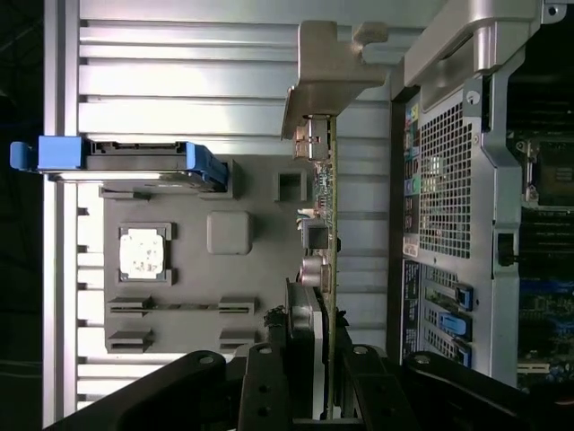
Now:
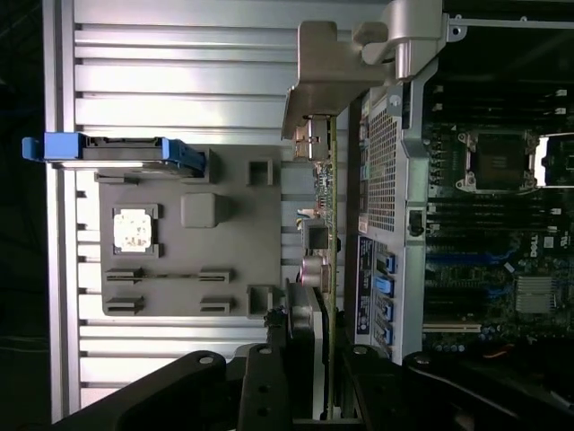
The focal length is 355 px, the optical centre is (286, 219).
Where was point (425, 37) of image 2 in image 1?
[515, 18]
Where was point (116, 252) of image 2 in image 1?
[122, 279]
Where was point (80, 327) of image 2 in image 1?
[78, 365]
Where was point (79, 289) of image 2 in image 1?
[78, 321]
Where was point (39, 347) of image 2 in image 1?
[36, 372]
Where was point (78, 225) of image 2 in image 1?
[78, 247]
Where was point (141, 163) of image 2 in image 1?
[158, 175]
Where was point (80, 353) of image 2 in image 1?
[77, 395]
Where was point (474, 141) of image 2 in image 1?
[535, 150]
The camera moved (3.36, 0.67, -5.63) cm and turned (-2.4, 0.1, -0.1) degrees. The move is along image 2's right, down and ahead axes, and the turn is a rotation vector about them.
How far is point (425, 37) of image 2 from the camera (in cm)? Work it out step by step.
Same point in image 1: (515, 18)
Lens distortion: small
Corrected for the turn = (515, 18) rotated by (2.4, -0.1, 0.1) degrees = (520, -1)
Shift in x = 520 - 425 = 95 px
Pixels from centre = 520 - 286 = 234 px
Depth = (focal length · move right - pixels from centre · move ahead) / shift = (355 · 3.36 - 234 · (-5.63)) / 95 = (1192.8 - (-1317.42)) / 95 = 2510.22 / 95 = 26.4 cm
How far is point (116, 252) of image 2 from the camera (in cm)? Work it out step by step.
Same point in image 1: (122, 279)
Lens distortion: small
Corrected for the turn = (122, 279) rotated by (2.4, -0.1, 0.1) degrees = (122, 264)
Shift in y = 264 - 252 = 12 px
Pixels from centre = 264 - 219 = 45 px
Depth = (focal length · move down - pixels from centre · move ahead) / shift = (355 · 0.67 - 45 · (-5.63)) / 12 = (237.85 - (-253.35)) / 12 = 491.2 / 12 = 40.9 cm
